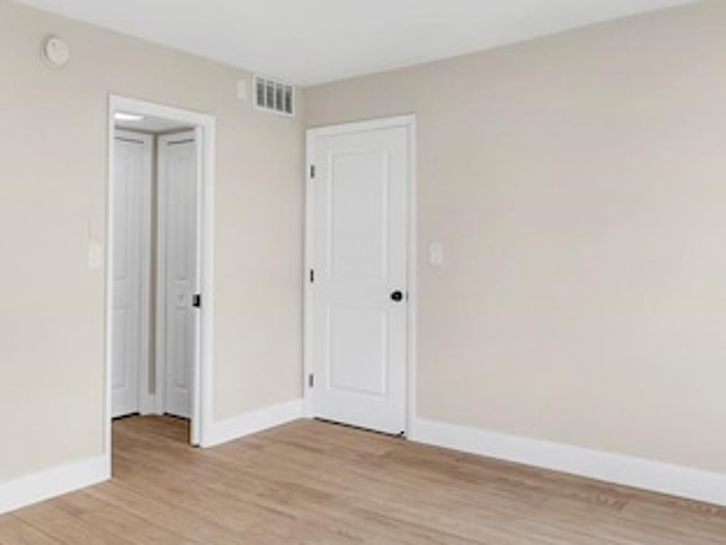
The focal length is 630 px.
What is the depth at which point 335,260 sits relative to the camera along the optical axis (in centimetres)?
488

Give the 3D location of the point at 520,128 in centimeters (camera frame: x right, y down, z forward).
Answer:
(94, -91, 414)

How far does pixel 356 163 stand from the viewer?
15.7ft

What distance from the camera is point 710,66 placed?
3.59 meters

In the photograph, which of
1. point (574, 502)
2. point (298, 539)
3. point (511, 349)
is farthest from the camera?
point (511, 349)

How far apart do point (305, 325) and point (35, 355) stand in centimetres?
228

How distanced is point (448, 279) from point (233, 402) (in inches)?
67.9

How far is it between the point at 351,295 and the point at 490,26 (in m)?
2.08

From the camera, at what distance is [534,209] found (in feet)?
13.5

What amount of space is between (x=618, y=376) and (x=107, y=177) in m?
3.14

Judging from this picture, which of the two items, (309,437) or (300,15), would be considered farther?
(309,437)

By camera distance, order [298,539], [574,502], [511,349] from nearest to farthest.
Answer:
1. [298,539]
2. [574,502]
3. [511,349]

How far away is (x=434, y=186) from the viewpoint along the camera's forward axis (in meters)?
4.46

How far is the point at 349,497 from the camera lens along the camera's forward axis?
11.4 feet

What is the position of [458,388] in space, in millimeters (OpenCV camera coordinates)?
(586, 767, 4390)

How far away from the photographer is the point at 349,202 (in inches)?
190

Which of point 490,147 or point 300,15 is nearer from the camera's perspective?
point 300,15

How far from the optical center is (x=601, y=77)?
3865 mm

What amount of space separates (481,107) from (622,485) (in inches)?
94.6

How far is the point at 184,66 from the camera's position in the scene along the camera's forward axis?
153 inches

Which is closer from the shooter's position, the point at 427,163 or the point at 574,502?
the point at 574,502

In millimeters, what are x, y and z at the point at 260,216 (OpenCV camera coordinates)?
(-789, -420, 4582)

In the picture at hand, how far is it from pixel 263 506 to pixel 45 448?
1.21 metres
